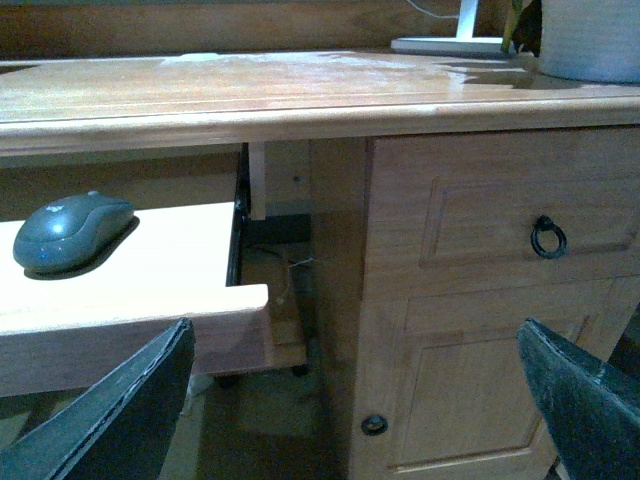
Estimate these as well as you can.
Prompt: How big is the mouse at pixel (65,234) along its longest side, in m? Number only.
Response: 0.087

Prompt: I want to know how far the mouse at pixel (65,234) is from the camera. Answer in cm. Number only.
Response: 25.8

